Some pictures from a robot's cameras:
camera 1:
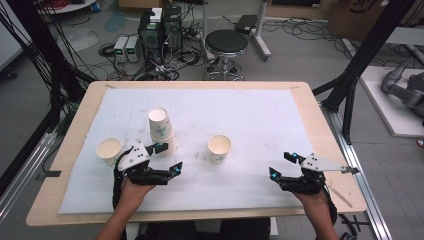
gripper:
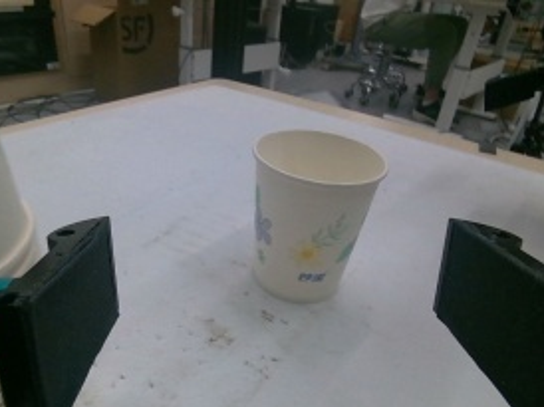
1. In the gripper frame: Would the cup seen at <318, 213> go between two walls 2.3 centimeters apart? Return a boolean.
False
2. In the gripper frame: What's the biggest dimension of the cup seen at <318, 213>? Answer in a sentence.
Along its longest axis, the cup seen at <318, 213> measures 9.8 centimeters.
